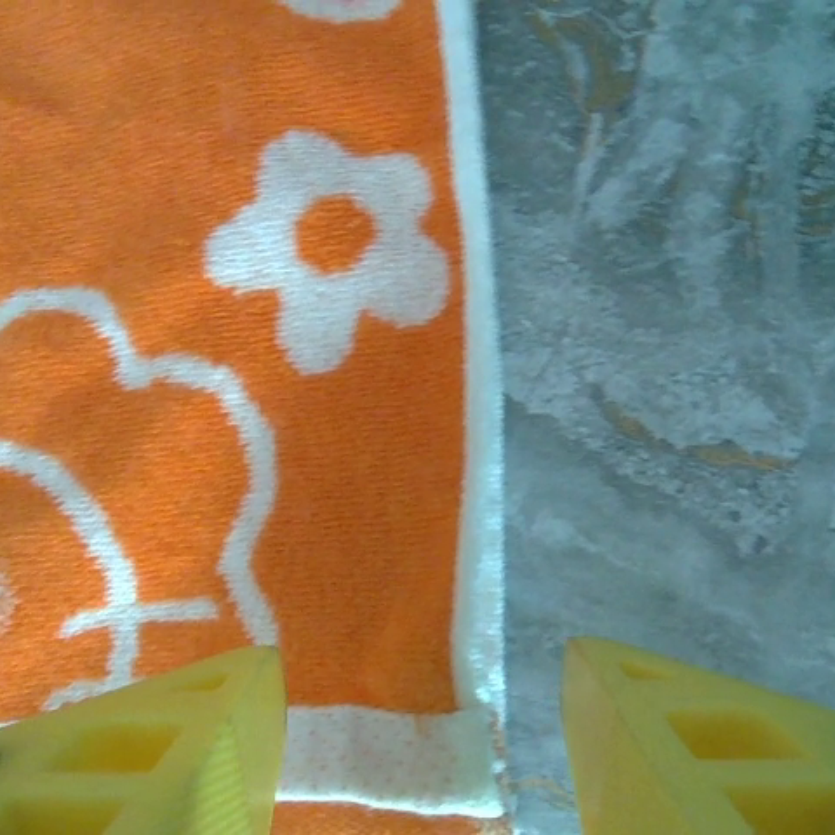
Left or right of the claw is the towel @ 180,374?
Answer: Left
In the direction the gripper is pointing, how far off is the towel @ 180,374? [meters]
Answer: 0.064 meters
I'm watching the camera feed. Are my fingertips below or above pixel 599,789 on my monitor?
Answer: Above
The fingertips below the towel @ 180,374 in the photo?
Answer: Yes
